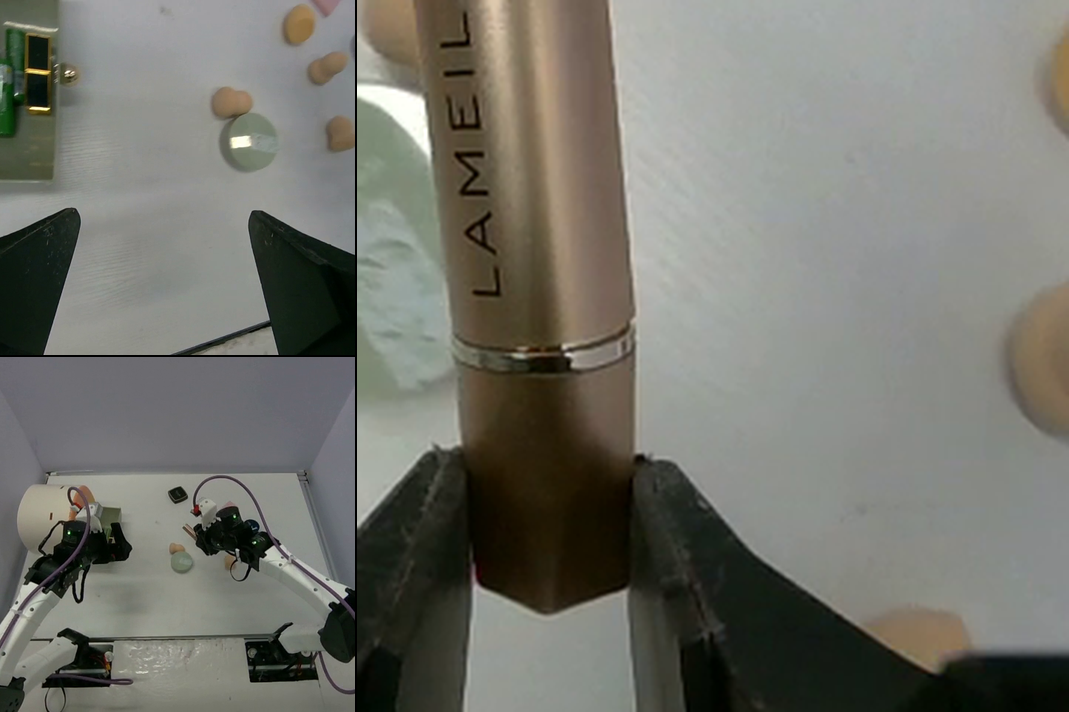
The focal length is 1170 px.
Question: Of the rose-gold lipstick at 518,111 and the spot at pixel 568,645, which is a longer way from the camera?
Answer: The spot at pixel 568,645.

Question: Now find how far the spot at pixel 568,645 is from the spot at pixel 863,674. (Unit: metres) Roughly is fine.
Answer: Around 0.23 meters.

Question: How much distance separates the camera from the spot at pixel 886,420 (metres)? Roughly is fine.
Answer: Around 0.31 meters.

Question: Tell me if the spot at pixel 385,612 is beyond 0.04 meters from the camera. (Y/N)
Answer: Y.

